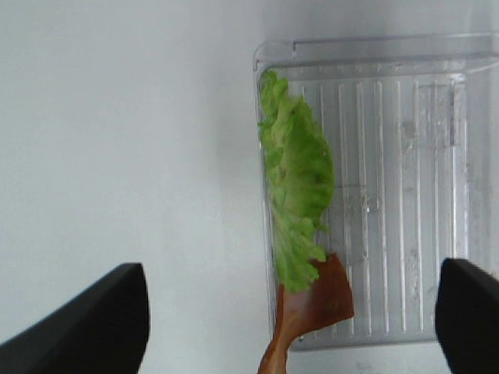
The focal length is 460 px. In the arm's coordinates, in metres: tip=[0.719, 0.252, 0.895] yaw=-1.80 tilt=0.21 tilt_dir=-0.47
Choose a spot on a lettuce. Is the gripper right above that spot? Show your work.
Lettuce: pixel (298, 163)
Going straight down, the gripper lands at: (278, 214)
Offset right in the image ~ 0.015 m
Offset up in the image ~ 0.013 m
Image right, in the arm's axes = (cos(yaw), sin(yaw)) = (cos(-1.80), sin(-1.80)) = (-0.227, -0.974)
Image up, in the arm's axes = (-sin(yaw), cos(yaw)) = (0.974, -0.227)
Move = offset right * image right + offset up * image up = 0.015 * (-0.227, -0.974) + 0.013 * (0.974, -0.227) = (0.009, -0.018) m
Goal = tip + move = (0.719, 0.252) + (0.009, -0.018) = (0.728, 0.234) m
Length of the move = sqrt(0.009**2 + (-0.018)**2) = 0.02012 m
Lined up (within 0.02 m)? 0.02012 >= 0.02, so no
